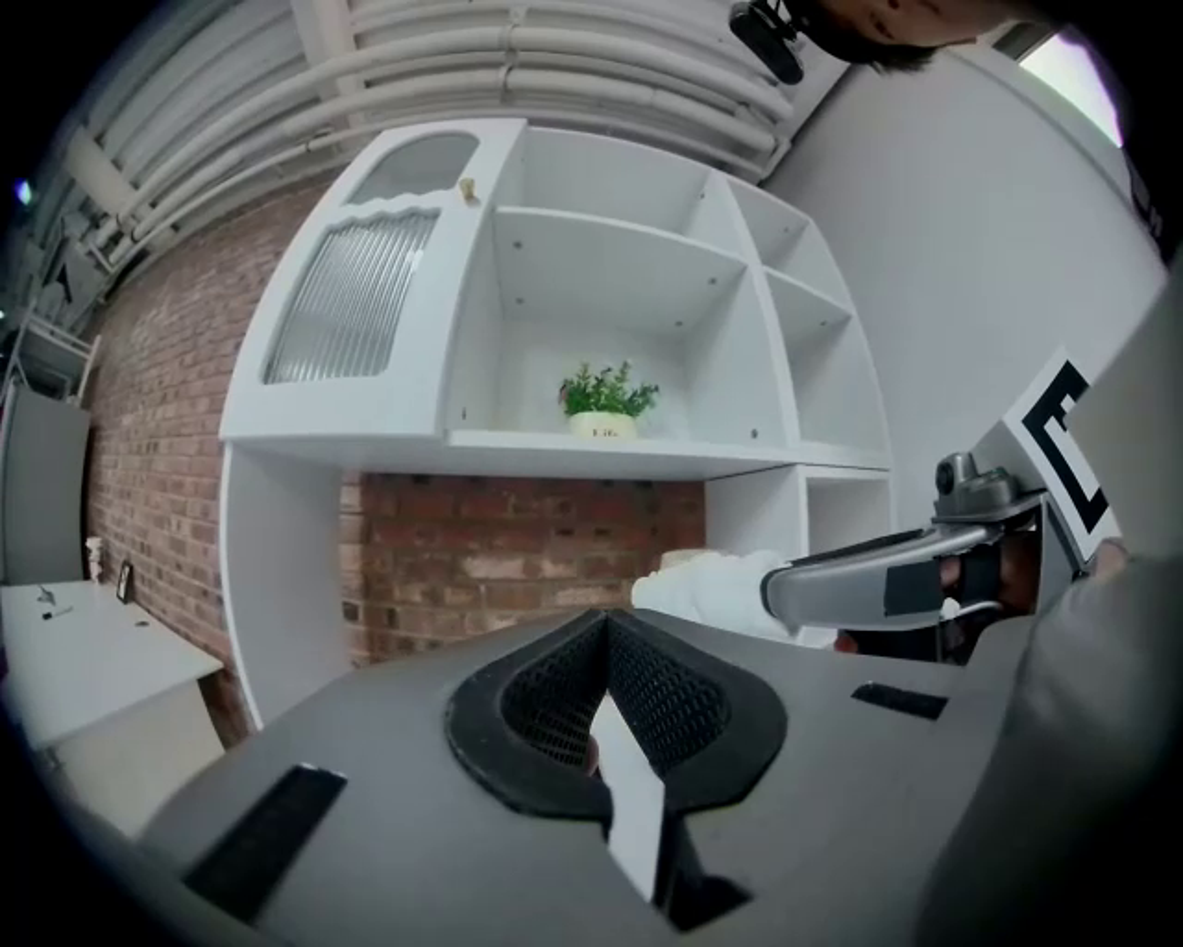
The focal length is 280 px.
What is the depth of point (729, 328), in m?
0.422
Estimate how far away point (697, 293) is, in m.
0.435
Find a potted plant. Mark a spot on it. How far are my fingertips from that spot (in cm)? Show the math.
Where the fingertips would meet: at (619, 598), depth: about 11.0 cm
Potted plant: at (601, 405), depth: about 42.6 cm
Ahead = object depth - fingertip depth = 42.6 - 11.0 = 31.6 cm
Right of the fingertips: about -0.6 cm
Down from the fingertips: about -15.1 cm
Straight-line distance = sqrt(ahead^2 + right^2 + down^2) = sqrt(31.6^2 + (-0.6)^2 + (-15.1)^2) = 35.0 cm
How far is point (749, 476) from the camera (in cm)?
40.9
